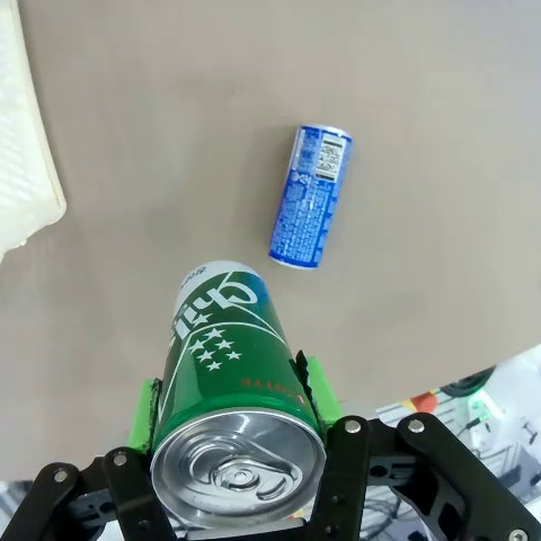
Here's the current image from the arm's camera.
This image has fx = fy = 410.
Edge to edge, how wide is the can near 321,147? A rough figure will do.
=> Around 5 cm.
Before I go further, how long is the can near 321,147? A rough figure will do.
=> Around 13 cm.
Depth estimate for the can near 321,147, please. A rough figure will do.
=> Around 34 cm.
